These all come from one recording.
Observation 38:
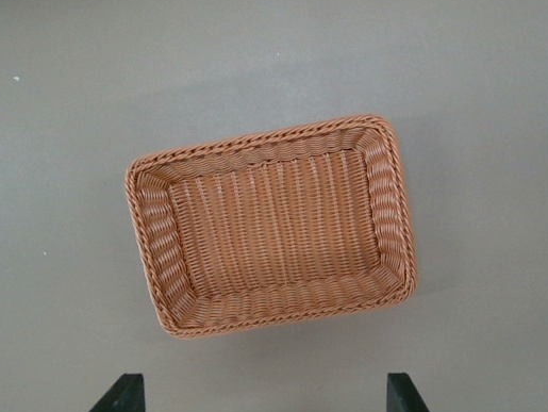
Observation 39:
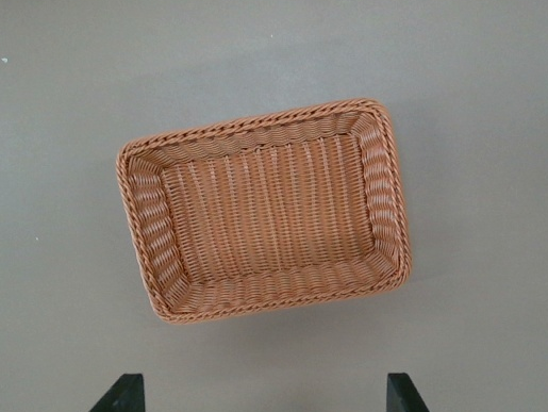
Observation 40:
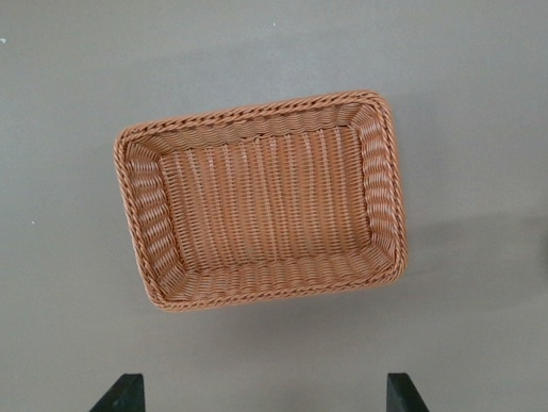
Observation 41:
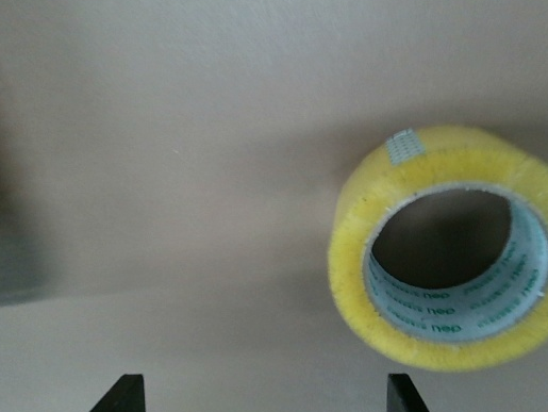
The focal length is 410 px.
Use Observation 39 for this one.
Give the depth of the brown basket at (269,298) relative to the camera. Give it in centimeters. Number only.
54.4
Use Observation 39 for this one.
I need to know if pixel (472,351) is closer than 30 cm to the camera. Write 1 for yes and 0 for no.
0
